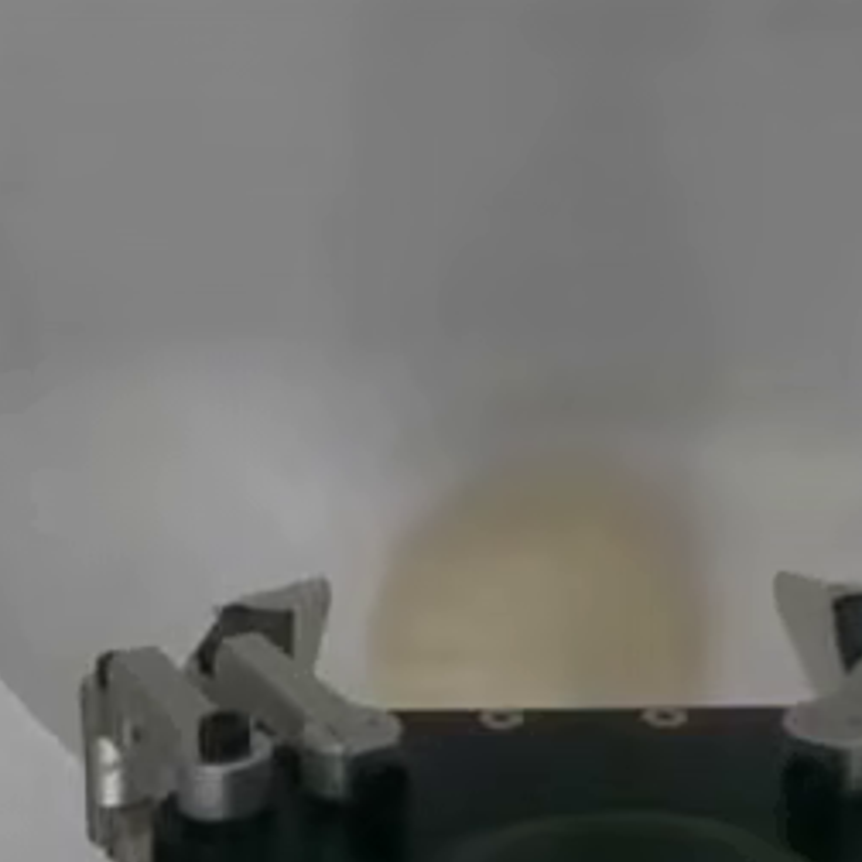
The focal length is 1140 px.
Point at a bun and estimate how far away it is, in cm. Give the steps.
Position in the image: (535, 579)
Opposite edges: (384, 583), (702, 583)
Size in the image = 702 - 384 = 318 px
Actual size ~ 7.8 cm
Depth = focal length * actual size / size in the image = 1140 * 7.8 / 318 = 28.0 cm
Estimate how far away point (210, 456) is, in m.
0.270
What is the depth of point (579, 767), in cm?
15.2
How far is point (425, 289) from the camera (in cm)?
27.0
